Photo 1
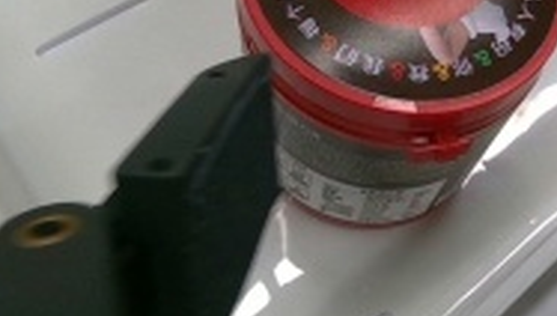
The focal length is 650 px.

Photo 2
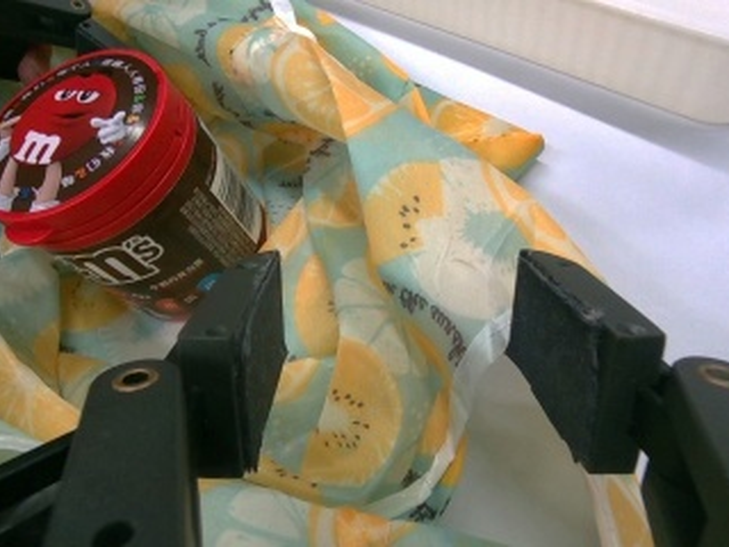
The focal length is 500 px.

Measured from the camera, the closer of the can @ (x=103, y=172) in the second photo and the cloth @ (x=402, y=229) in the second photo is the cloth.
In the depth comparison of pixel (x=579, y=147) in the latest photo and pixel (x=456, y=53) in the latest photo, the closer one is pixel (x=579, y=147) in the latest photo.
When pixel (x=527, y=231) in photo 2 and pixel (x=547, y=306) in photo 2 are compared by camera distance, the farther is pixel (x=527, y=231) in photo 2.
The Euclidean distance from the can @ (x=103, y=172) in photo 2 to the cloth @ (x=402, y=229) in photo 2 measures 81 millimetres.
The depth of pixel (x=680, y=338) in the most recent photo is 143 millimetres.
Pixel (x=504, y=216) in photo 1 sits 178 millimetres from the camera.
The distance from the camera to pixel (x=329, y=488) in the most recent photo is 134 millimetres.
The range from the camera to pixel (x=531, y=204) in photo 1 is 179 millimetres.
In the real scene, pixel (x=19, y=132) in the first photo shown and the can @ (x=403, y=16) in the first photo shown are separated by 126 millimetres, point to point.
